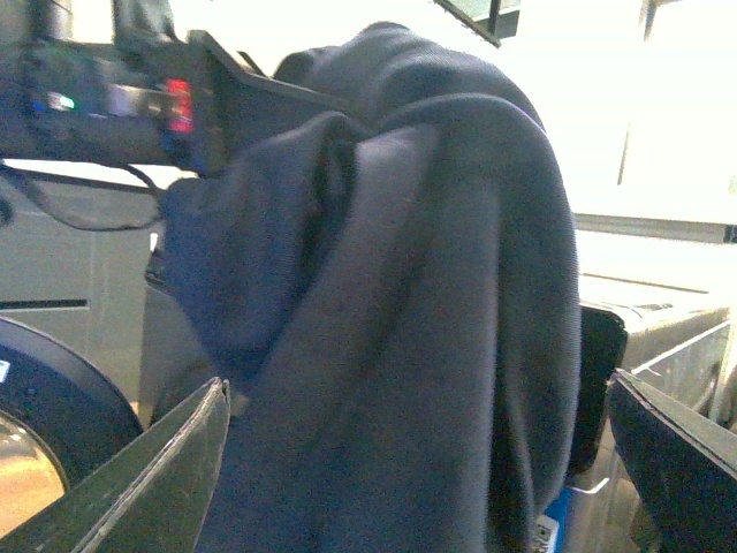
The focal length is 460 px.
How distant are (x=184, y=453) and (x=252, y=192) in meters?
0.12

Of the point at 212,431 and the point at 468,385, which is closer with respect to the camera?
the point at 212,431

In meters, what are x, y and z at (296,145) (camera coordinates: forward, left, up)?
(0.174, 0.027, 0.052)

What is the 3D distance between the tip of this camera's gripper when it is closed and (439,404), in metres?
0.05

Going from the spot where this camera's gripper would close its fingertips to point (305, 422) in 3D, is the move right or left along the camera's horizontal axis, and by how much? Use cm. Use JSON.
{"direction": "left", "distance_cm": 2.9}

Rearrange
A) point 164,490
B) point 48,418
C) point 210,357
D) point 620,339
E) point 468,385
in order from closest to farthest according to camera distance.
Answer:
point 164,490
point 468,385
point 210,357
point 620,339
point 48,418

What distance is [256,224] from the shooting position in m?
0.17

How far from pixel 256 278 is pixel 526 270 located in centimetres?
9.9

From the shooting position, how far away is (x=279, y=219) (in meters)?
0.17

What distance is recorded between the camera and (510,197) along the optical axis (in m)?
0.16

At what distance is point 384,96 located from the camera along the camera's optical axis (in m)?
0.18

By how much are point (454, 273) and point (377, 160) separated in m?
0.05

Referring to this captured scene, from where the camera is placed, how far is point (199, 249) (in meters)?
0.17

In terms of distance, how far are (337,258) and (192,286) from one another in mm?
63

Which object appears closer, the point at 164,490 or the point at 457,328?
the point at 164,490

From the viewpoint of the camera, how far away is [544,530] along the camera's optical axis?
0.748 feet

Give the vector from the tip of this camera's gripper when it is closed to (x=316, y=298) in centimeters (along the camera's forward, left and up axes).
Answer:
(5.3, 2.5, 1.7)

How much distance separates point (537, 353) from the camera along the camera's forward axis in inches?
6.65

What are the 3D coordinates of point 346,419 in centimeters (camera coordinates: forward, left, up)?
(15.5, 0.8, -4.7)

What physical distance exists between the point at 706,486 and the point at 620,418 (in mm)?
20

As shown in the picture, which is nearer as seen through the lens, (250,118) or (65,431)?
(250,118)

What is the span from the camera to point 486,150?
15.9cm

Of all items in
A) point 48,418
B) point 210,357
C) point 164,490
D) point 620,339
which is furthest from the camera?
point 48,418

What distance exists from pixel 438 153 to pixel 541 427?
0.358 ft

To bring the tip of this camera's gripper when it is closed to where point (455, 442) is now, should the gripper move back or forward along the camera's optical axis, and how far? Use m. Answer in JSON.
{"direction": "forward", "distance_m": 0.045}

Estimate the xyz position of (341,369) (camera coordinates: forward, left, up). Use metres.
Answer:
(0.153, 0.009, -0.029)

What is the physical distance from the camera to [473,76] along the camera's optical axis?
17.0cm
